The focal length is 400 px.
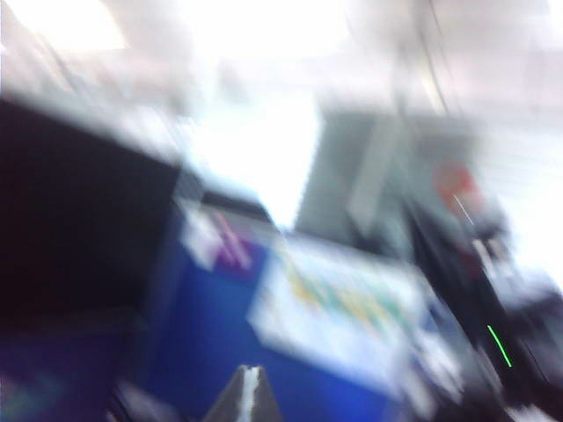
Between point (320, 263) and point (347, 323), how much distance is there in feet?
0.411

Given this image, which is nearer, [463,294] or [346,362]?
[463,294]

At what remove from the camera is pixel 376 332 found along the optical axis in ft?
2.424

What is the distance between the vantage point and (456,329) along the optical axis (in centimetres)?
45.5

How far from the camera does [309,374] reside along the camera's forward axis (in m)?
0.778

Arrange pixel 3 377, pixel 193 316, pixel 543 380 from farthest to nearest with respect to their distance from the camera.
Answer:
1. pixel 193 316
2. pixel 3 377
3. pixel 543 380

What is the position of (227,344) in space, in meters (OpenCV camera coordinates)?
(-0.133, 0.285, 0.862)

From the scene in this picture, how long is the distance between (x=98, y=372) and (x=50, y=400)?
148 mm

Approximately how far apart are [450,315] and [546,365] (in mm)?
109

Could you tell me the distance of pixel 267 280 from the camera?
2.775 ft

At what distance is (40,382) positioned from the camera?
0.693 meters

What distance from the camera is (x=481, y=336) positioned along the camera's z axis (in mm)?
452

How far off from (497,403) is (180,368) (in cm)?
65.9

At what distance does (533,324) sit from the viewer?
436 mm

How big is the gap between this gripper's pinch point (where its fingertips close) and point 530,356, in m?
0.450

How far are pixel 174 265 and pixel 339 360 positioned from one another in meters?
0.443

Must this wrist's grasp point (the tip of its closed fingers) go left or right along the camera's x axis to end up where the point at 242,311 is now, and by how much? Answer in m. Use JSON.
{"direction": "left", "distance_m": 0.091}

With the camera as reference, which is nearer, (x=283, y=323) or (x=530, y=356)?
(x=530, y=356)

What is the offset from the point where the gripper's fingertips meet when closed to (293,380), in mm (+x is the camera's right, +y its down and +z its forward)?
(18, 293, 693)

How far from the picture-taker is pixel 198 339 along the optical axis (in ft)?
2.924

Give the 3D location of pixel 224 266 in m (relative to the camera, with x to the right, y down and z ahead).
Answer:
(-0.144, 0.123, 0.893)

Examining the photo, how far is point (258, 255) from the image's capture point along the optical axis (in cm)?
86.4

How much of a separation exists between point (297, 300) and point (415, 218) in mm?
414

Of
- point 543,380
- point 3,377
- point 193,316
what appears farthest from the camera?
point 193,316

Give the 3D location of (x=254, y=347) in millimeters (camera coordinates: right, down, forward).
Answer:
(-72, 284, 835)

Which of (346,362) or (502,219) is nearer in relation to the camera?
(502,219)
